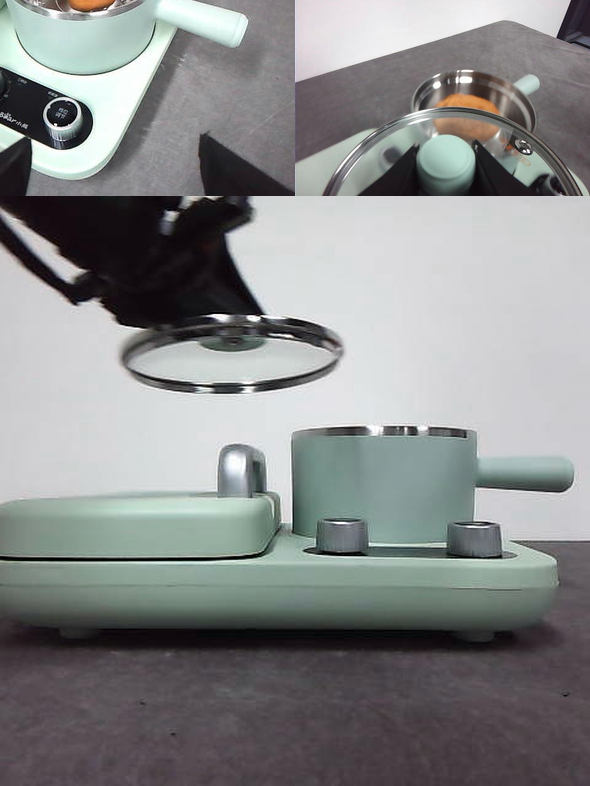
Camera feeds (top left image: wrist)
Left/right offset of the steamer at column 85, row 45 with respect to the end effector?
Answer: 0.027 m to the left to line up with the steamer at column 85, row 45.
Could you estimate how far the steamer at column 85, row 45 is from the camera?
Answer: About 0.312 m.
